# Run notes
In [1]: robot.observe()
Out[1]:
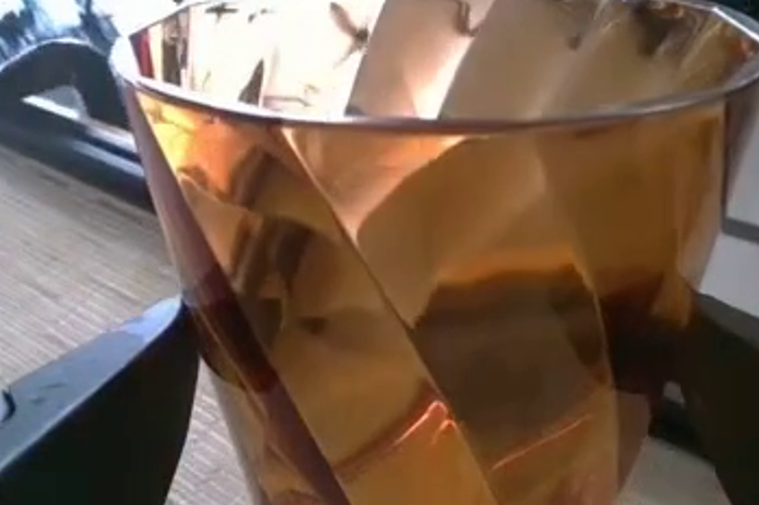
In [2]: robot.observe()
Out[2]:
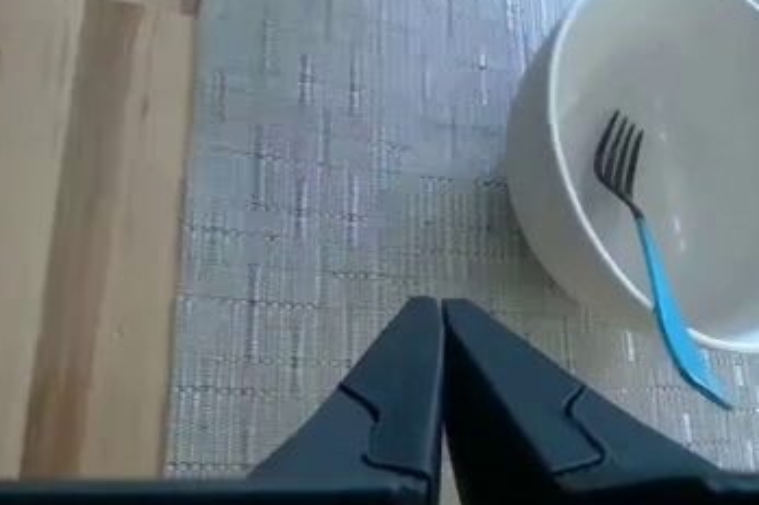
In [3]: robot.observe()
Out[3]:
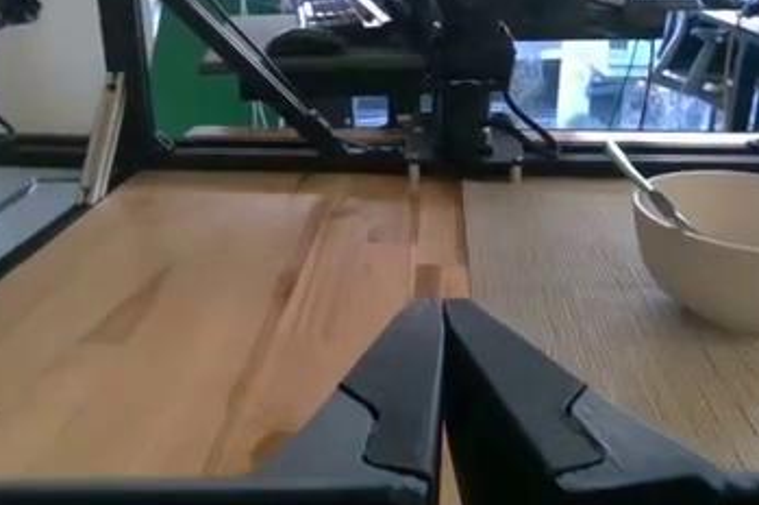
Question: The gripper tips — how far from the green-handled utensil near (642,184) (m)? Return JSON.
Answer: {"value_m": 0.444}

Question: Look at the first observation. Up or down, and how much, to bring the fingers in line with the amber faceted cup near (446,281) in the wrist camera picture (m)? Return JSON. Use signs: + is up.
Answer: {"up_m": 0.021}

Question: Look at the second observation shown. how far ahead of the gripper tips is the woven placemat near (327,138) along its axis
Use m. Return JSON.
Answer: {"value_m": 0.177}

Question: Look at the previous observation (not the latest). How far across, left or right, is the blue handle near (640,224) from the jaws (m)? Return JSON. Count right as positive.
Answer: {"right_m": 0.091}

